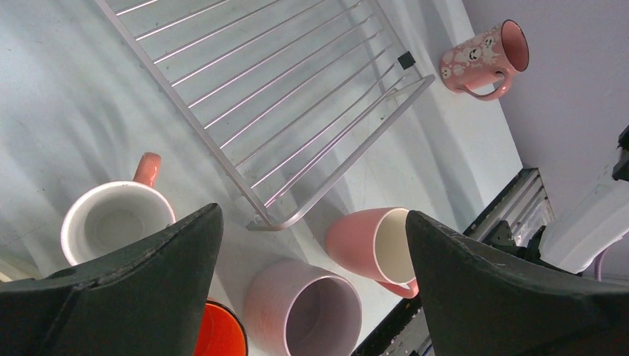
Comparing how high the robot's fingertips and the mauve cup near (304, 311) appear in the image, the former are higher.
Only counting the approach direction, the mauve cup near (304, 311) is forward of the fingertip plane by 3.7 centimetres.
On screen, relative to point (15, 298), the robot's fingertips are higher.
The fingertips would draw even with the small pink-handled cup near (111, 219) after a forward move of 7.1 centimetres.
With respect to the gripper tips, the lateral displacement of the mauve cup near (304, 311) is 1.2 centimetres to the left.
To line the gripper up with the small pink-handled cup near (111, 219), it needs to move 18.0 centimetres to the left.
